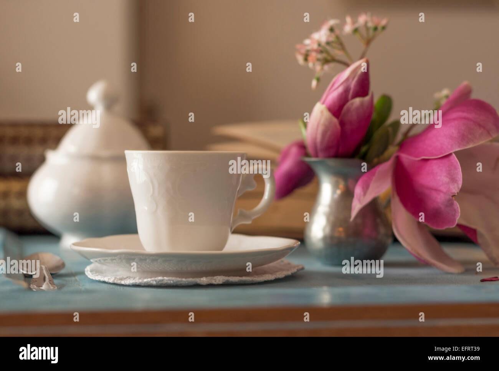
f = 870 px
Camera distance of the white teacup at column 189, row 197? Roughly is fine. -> ~21 in
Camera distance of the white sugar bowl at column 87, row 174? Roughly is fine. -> ~27 in
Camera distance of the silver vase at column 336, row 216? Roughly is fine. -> ~23 in
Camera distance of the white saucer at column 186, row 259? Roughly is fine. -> ~20 in
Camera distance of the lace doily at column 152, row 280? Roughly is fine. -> ~20 in
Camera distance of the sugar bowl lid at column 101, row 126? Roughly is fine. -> ~28 in
